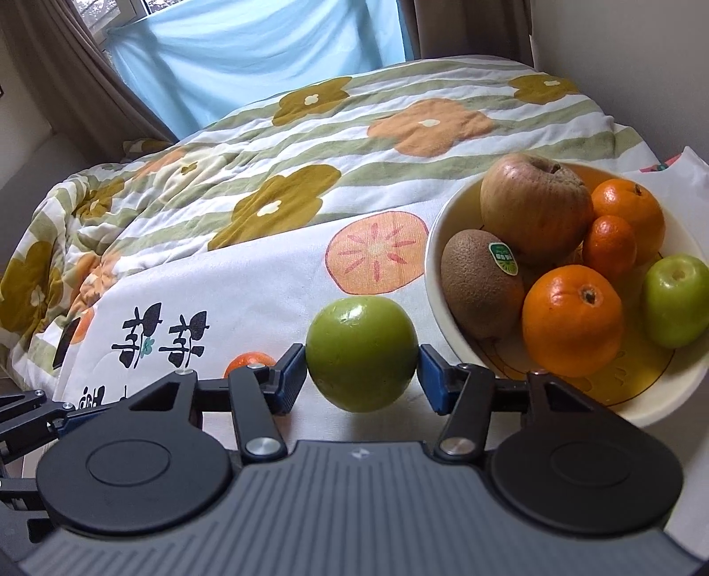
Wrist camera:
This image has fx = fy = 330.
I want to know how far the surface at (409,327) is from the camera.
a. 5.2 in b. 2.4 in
a
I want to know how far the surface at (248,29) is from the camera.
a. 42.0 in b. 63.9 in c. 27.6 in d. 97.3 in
a
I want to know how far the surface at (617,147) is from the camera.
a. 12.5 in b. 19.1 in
b
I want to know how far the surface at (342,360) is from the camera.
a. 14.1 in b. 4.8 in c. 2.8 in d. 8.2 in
b
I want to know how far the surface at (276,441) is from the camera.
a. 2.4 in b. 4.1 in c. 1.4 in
a
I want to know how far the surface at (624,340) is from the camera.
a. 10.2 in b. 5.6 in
b
